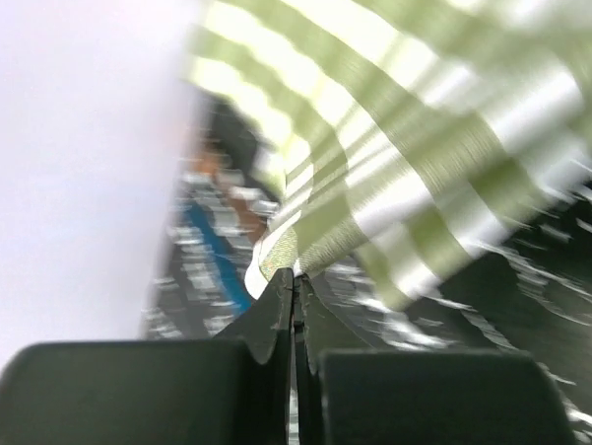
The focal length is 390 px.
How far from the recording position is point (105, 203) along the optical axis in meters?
0.417

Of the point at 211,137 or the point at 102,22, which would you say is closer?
the point at 102,22

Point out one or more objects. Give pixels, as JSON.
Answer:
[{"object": "fabric", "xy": [427, 139]}]

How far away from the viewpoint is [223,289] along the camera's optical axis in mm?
437

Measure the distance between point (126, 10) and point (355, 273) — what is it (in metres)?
0.286

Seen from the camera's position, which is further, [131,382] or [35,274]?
[35,274]

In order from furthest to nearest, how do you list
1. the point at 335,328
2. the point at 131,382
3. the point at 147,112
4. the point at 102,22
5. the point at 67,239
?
the point at 67,239 > the point at 147,112 > the point at 102,22 > the point at 335,328 > the point at 131,382

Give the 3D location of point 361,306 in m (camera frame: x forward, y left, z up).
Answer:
(0.296, -0.051, -0.065)

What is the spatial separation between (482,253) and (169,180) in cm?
34.8

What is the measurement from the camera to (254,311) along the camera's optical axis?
0.100 metres

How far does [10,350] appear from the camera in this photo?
34mm

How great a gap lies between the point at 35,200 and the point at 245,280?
21.6cm

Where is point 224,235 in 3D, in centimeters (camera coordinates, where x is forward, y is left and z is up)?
(42.9, 8.0, -1.4)

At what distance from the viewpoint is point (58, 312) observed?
463 millimetres

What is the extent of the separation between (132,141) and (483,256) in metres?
0.340

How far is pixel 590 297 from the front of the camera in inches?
7.53

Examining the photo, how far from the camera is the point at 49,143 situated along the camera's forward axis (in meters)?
0.345

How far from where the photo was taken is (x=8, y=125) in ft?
1.040
